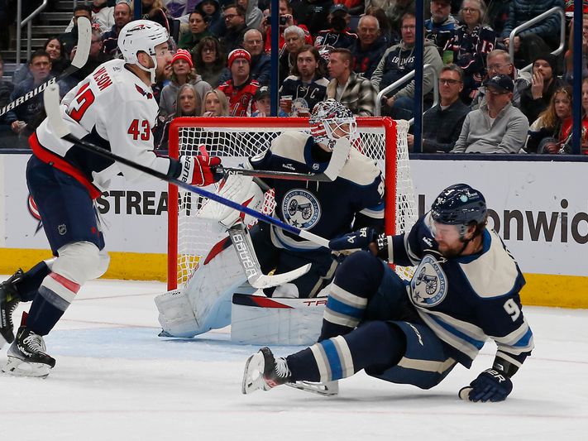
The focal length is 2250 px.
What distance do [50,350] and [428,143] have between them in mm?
4222

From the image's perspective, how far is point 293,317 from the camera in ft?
27.2

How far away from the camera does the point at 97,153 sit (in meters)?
7.09

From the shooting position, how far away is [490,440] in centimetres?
520

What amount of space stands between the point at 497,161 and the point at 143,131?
4.30 m

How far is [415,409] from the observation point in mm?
5960

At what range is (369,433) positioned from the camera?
5.32 metres

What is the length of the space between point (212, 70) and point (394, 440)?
8751 mm

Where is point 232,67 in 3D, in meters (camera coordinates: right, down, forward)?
(-0.37, -0.92, 13.48)

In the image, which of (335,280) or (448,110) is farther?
(448,110)

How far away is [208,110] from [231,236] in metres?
4.58

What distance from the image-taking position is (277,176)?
8.33 metres

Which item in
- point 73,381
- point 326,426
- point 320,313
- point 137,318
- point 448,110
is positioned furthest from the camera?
point 448,110

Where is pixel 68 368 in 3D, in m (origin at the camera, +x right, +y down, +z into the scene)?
(-0.73, 0.48, 7.29)

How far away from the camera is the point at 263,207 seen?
8.90 meters

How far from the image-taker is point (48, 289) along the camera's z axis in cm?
699

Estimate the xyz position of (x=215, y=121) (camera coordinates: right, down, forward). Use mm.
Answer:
(-339, -429, 9704)

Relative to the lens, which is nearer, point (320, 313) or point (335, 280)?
point (335, 280)

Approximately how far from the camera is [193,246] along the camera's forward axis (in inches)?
417

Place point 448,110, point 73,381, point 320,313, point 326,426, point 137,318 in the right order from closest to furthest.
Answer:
point 326,426, point 73,381, point 320,313, point 137,318, point 448,110

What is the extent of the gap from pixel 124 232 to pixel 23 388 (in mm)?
6712

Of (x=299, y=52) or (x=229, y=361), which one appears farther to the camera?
(x=299, y=52)

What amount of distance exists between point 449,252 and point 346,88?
21.4 feet
